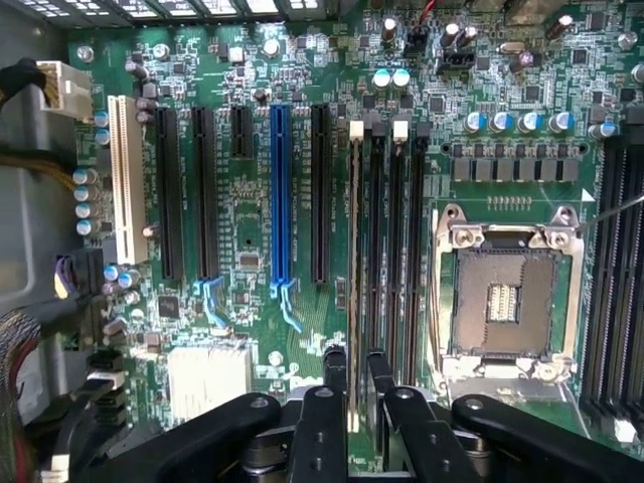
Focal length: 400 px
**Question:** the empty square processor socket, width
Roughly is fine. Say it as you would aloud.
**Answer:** Five centimetres.

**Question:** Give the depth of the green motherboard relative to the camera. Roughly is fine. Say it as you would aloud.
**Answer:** Twenty-one centimetres.

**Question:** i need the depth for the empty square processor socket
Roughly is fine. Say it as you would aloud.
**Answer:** Twenty-one centimetres.

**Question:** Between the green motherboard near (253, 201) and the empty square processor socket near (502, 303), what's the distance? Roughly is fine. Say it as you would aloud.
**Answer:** Fourteen centimetres.

